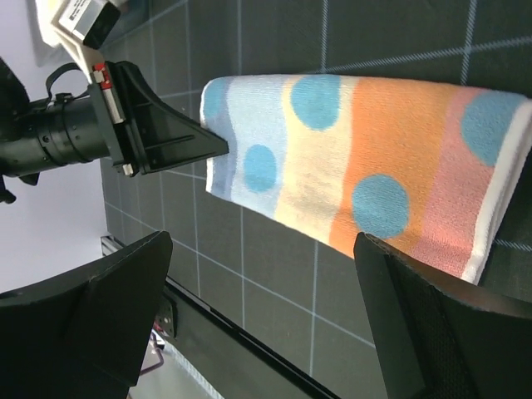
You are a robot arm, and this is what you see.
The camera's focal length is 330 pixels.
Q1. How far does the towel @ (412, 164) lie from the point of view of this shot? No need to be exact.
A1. The towel @ (412, 164) appears at a camera distance of 0.20 meters.

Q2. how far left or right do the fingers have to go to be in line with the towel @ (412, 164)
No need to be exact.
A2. Lining my fingers up with the towel @ (412, 164) takes a sideways move of 0.09 meters right.

